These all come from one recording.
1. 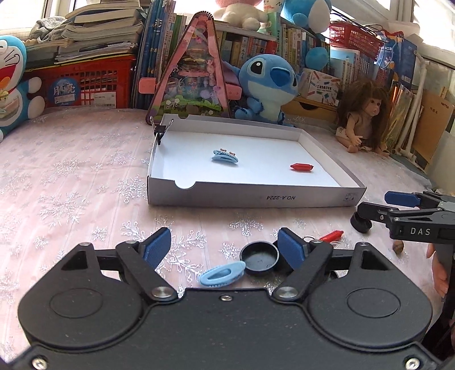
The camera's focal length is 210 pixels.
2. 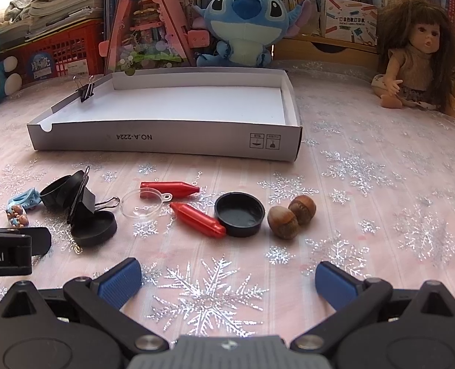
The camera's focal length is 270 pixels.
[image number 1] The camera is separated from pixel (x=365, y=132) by 54.4 cm.
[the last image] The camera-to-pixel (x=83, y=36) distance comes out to 49.5 cm.
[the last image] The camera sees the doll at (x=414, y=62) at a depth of 39.4 cm.
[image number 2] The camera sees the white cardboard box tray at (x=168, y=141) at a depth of 24.7 cm.
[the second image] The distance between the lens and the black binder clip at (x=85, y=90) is 36.0 cm.
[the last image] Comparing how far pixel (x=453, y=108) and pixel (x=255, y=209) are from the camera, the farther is pixel (x=453, y=108).
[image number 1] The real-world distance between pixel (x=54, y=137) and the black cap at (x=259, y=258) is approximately 40.2 cm.
